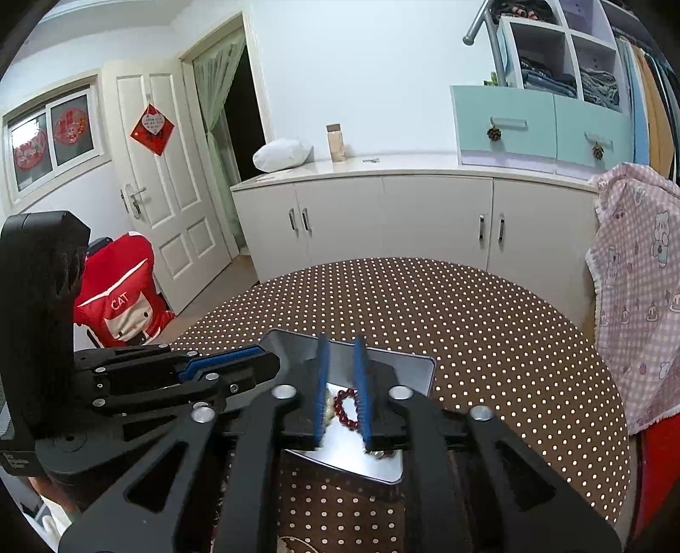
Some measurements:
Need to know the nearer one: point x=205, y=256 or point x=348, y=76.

Point x=348, y=76

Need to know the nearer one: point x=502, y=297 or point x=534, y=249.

Point x=502, y=297

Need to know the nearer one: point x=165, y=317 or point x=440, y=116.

Point x=165, y=317

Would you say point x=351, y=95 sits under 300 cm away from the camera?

Yep

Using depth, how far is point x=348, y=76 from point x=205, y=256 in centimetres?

168.8 cm

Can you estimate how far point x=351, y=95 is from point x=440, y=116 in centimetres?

46.8 cm

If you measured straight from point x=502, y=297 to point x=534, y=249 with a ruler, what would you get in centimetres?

62.1 cm

